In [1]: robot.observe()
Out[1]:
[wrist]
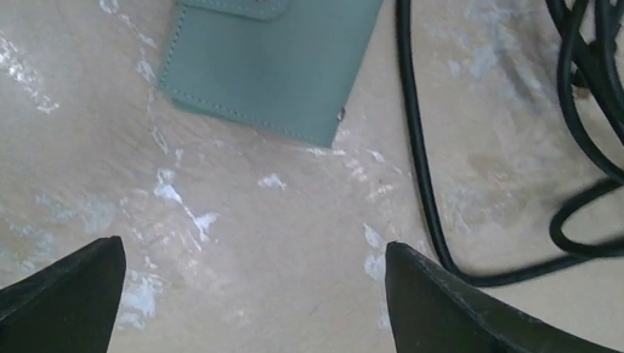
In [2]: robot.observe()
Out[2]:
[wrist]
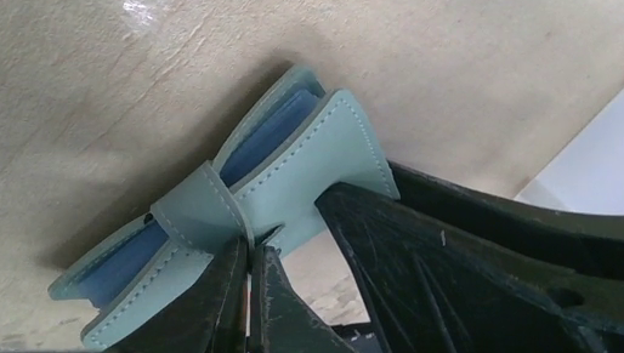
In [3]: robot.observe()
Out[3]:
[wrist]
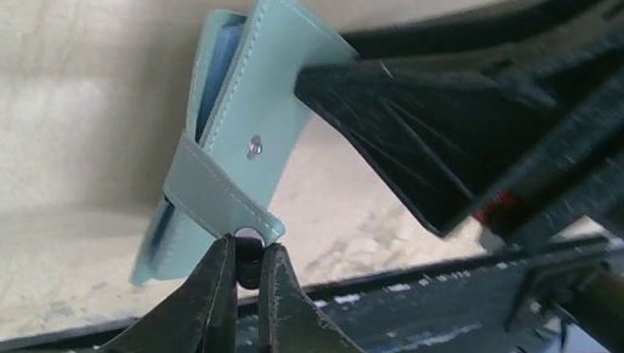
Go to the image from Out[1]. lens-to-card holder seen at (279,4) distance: 8 inches
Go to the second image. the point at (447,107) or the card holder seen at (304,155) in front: The card holder seen at (304,155)
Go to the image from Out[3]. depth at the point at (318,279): 12 inches
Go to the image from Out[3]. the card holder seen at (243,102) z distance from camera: 7 inches
